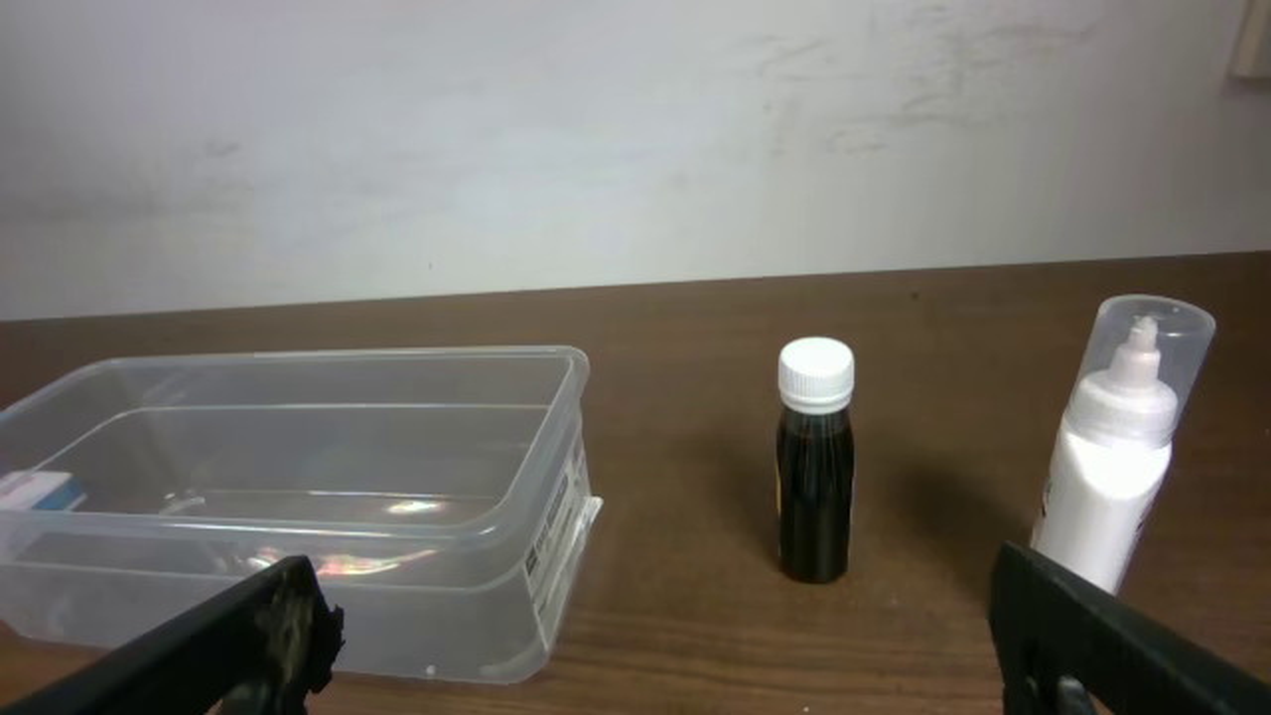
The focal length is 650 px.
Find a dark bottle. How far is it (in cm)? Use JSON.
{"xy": [819, 366], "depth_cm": 25.6}
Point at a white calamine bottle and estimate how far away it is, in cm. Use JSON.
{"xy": [1154, 330], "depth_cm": 19.6}
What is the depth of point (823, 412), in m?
0.259
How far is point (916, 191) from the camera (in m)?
0.558
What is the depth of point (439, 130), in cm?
60.1
